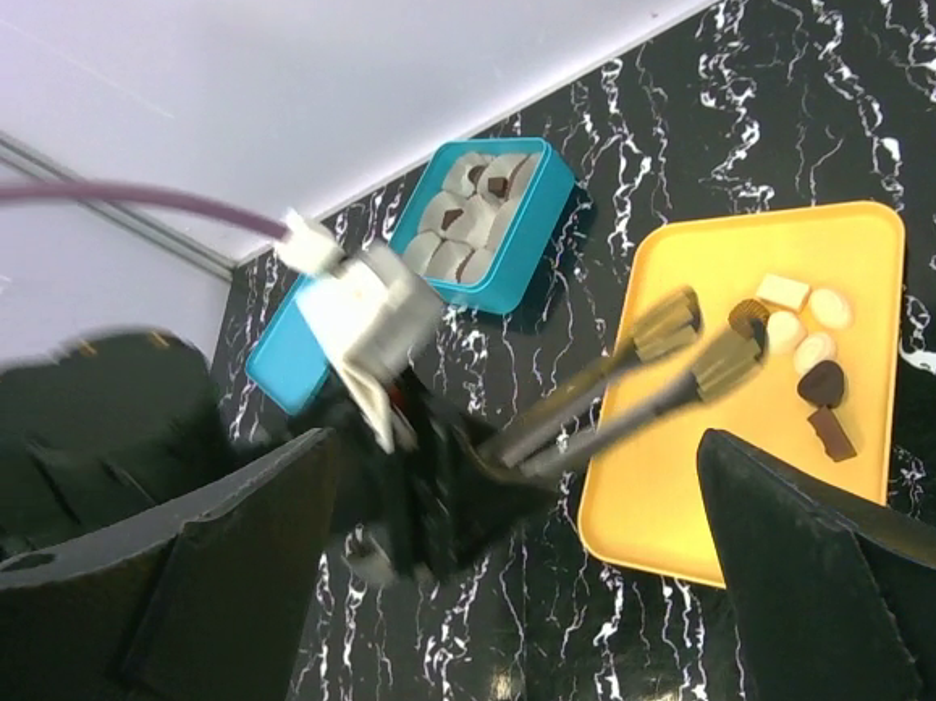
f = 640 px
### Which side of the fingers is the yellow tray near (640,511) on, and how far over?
right by 9.5 cm

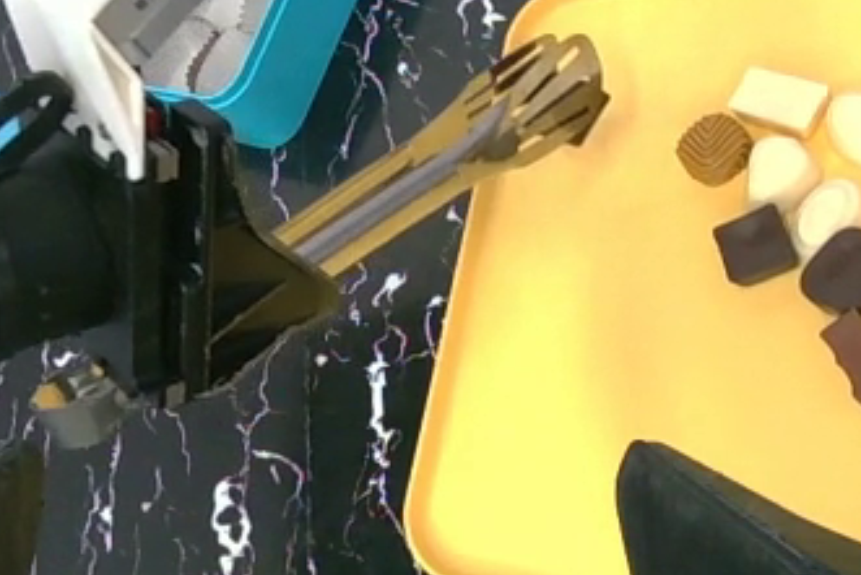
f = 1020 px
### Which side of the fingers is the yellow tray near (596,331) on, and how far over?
right by 11.9 cm

